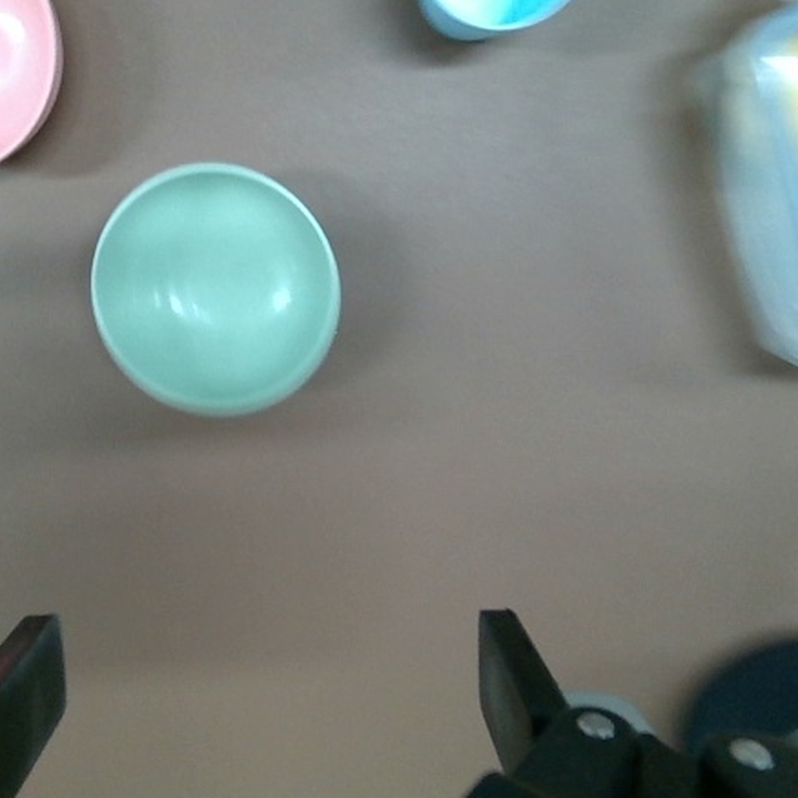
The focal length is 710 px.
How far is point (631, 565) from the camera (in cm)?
46.8
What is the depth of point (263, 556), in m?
0.475
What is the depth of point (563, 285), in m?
0.423
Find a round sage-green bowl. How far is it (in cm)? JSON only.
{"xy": [215, 288], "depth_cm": 42.1}
